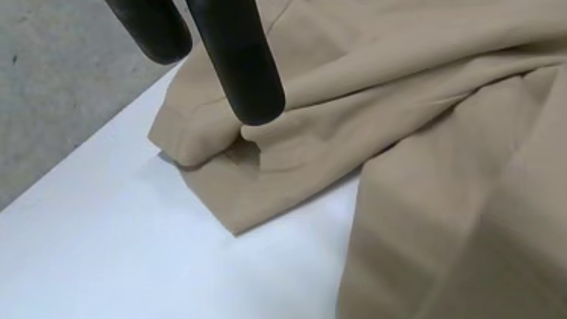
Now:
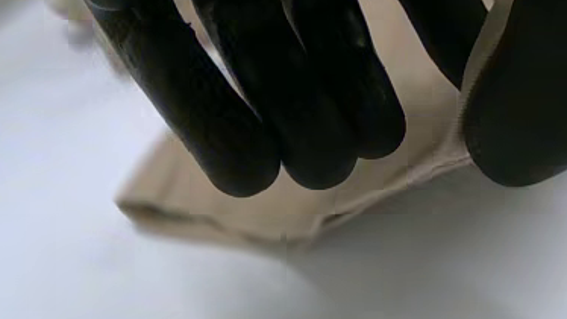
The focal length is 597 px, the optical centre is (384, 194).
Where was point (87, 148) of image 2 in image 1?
[209, 260]
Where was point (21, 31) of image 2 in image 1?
[141, 130]
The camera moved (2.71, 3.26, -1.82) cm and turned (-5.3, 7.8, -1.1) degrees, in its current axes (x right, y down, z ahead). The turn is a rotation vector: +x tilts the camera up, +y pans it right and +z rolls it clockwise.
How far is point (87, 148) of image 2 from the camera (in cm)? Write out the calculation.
Match in image 1: (209, 260)
Lens distortion: small
Corrected for the turn = (209, 260) rotated by (5.3, -7.8, 1.1) degrees = (117, 202)
Shift in y = 202 - 148 = 54 px
Pixels from centre = 202 - 194 = 8 px
Depth = (focal length * move down - pixels from centre * move ahead) / shift = (597 * 3.26 - 8 * (-1.82)) / 54 = (1946.22 - (-14.56)) / 54 = 1960.78 / 54 = 36.3 cm
